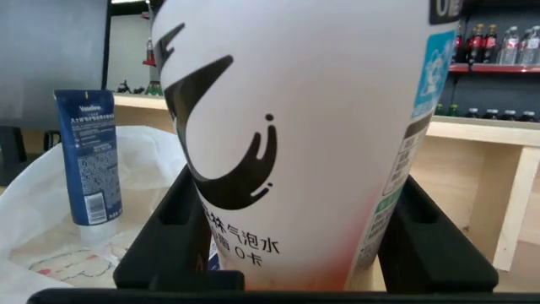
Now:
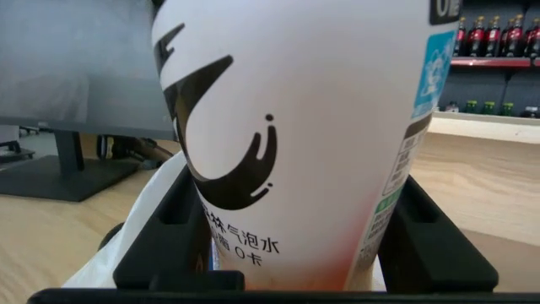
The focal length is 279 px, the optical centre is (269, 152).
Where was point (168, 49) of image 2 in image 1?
on the gripper
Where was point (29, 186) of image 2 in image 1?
out of view
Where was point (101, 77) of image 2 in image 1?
[35, 80]
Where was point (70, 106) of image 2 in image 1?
[8, 105]
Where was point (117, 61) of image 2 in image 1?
[49, 66]
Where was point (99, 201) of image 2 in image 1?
hidden
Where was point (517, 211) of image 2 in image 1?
hidden
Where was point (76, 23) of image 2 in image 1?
[12, 34]
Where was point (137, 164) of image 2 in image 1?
hidden
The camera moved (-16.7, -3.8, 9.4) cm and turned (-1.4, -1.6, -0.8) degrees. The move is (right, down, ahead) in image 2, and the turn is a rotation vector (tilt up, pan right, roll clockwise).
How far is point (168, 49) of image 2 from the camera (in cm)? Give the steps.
In image 1: it moves with the camera, so can't triangulate
Depth ≈ 5.7 cm
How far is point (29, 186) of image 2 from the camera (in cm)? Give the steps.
In image 1: out of view, so can't triangulate
Depth ≈ 47.0 cm
